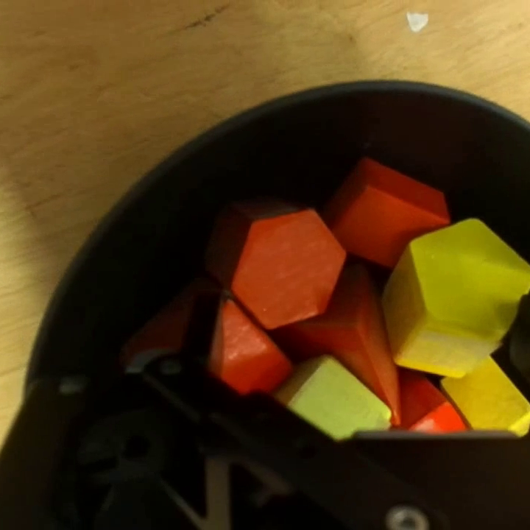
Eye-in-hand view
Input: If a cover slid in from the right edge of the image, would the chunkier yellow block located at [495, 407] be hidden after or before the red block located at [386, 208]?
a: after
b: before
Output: b
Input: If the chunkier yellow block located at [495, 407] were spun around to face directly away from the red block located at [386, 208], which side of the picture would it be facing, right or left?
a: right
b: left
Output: a
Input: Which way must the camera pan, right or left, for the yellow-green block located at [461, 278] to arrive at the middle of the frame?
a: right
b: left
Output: a
